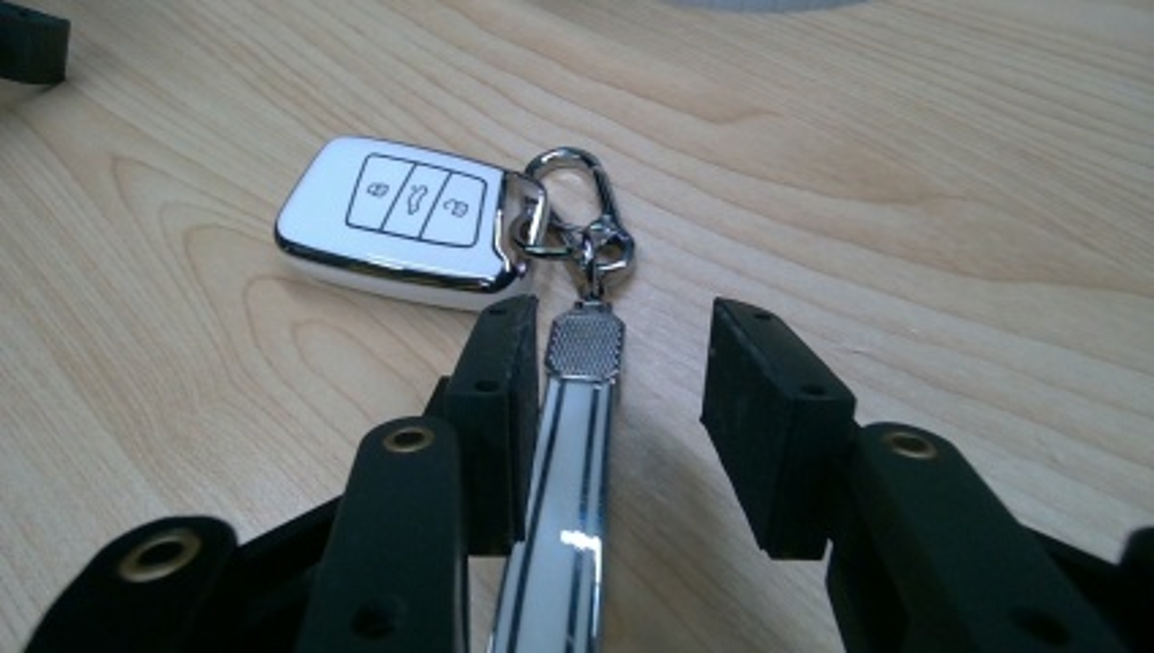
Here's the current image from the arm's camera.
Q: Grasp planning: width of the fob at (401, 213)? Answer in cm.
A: 3.7 centimetres
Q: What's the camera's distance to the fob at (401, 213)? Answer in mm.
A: 137 millimetres
